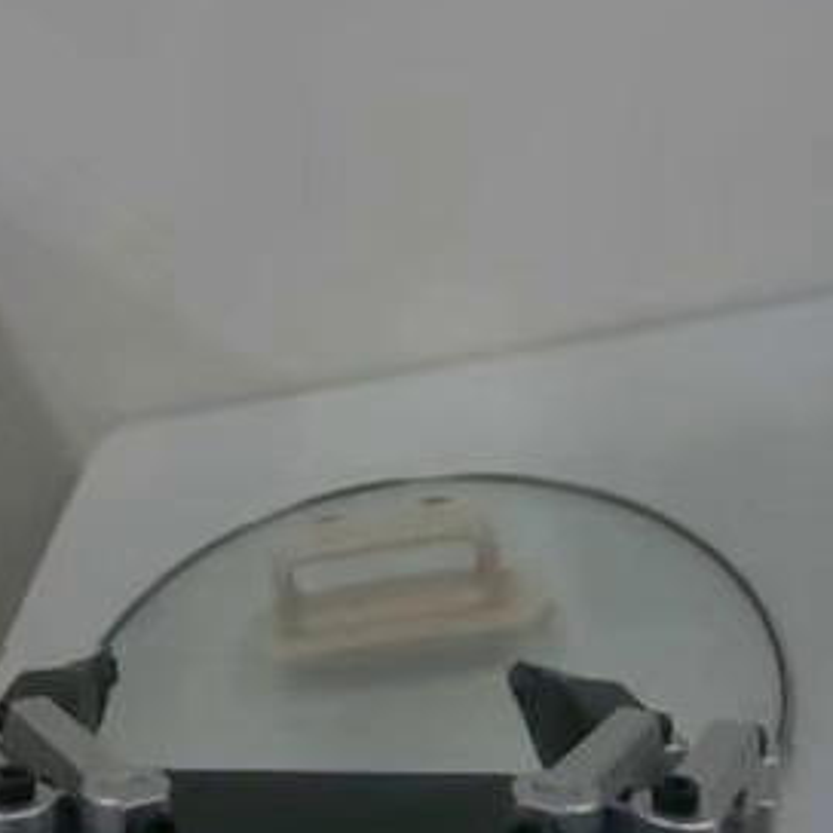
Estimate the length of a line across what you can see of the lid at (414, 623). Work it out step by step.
True span ≈ 27.3 cm
Edges: (120, 623), (770, 623)
Span in the image = 770 − 120 = 650 px
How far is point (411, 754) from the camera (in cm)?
36.3
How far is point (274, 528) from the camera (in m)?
0.504
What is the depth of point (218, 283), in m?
0.629
